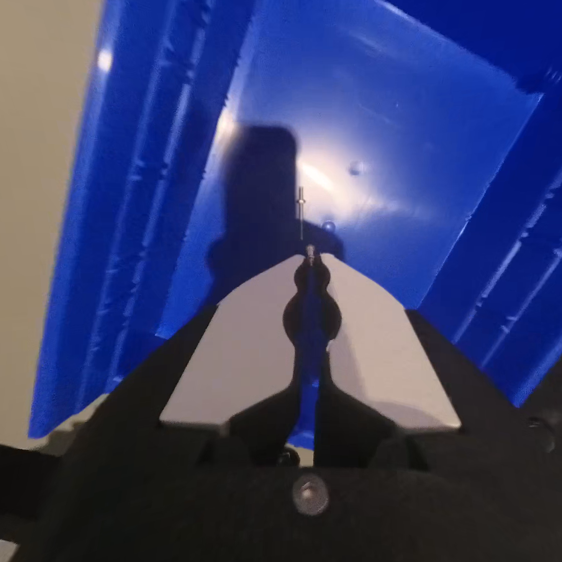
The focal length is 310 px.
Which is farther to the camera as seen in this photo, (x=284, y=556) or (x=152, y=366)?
(x=152, y=366)

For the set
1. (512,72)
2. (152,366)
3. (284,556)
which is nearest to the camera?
(284,556)

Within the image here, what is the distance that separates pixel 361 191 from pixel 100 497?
20.0cm

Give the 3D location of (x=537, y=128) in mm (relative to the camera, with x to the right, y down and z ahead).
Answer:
(160, -94, 174)

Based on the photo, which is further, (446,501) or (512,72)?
(512,72)

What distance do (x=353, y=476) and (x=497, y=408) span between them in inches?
1.47

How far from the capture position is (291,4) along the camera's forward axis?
0.575ft

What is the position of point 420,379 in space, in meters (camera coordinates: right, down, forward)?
(0.034, 0.024, 0.070)

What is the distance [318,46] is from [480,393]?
202 millimetres

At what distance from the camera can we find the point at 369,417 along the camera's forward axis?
0.06 m

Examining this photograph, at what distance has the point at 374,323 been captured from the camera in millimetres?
87

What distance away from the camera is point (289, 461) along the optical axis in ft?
0.96

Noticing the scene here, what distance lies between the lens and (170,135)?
0.15 meters

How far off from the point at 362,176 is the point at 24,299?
0.26m

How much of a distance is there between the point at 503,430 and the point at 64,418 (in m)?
0.20

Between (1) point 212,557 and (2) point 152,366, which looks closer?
(1) point 212,557

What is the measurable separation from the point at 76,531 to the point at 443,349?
0.08 meters

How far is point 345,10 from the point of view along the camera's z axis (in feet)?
0.57

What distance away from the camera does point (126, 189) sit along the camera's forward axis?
14.1 cm

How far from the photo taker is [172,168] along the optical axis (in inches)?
6.59

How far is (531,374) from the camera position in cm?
13.2

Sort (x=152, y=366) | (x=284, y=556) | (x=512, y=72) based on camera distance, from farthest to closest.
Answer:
(x=512, y=72) > (x=152, y=366) > (x=284, y=556)

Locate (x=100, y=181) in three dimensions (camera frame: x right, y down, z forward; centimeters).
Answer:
(-6.6, -3.7, 12.5)
